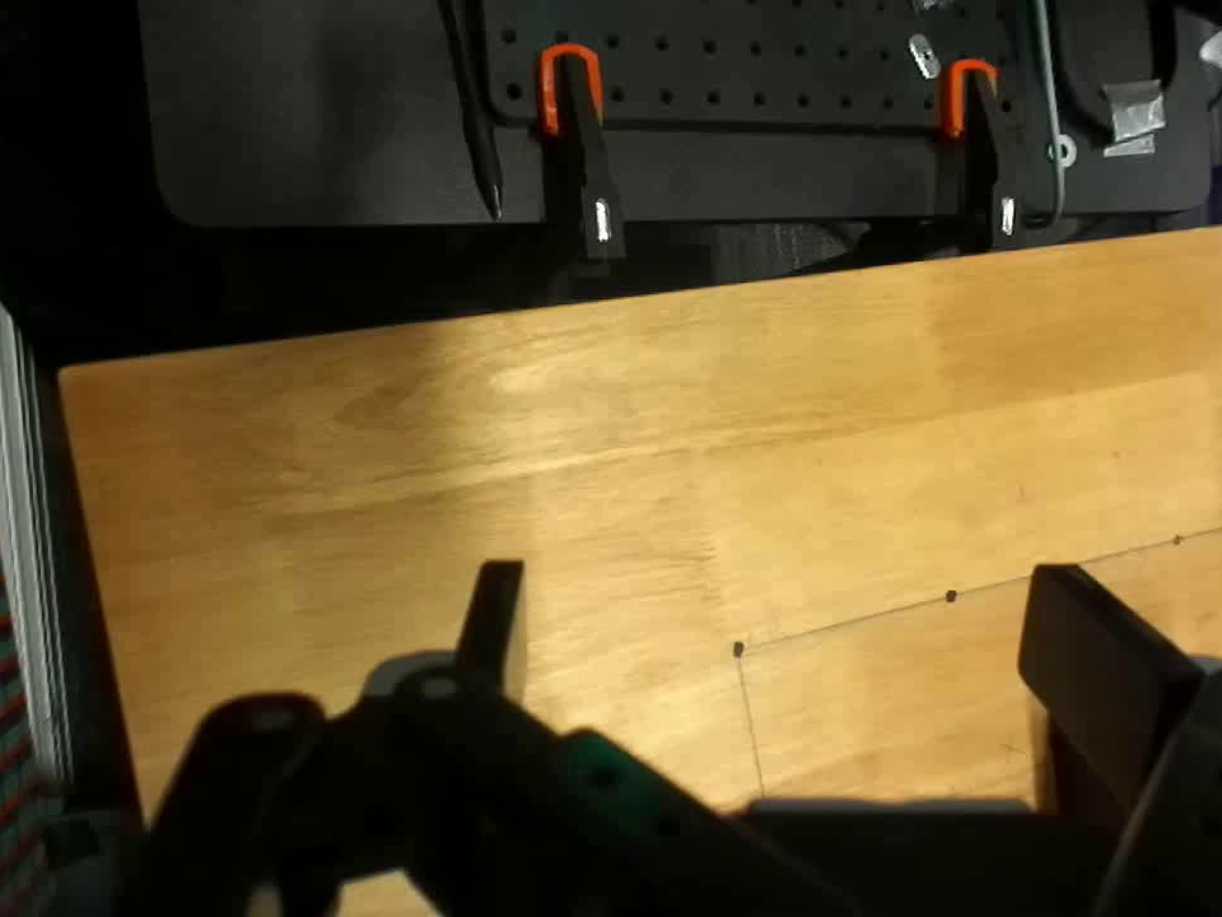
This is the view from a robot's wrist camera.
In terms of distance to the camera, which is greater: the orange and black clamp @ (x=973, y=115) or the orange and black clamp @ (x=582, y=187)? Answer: orange and black clamp @ (x=973, y=115)
